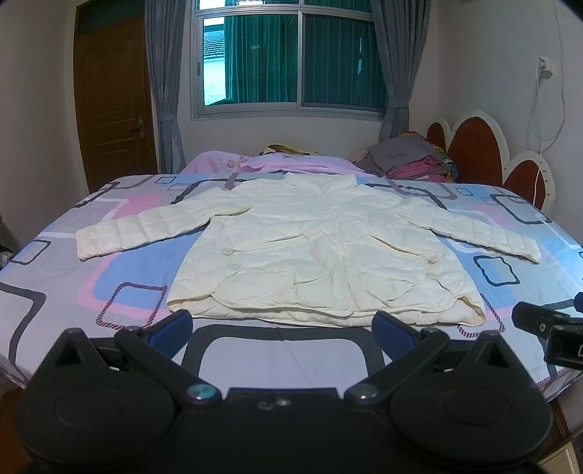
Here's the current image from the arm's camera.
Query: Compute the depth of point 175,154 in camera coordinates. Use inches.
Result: 80 inches
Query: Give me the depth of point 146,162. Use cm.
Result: 210 centimetres
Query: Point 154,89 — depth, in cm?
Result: 173 centimetres
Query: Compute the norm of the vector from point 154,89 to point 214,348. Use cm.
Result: 214 centimetres
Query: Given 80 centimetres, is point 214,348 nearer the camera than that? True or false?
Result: true
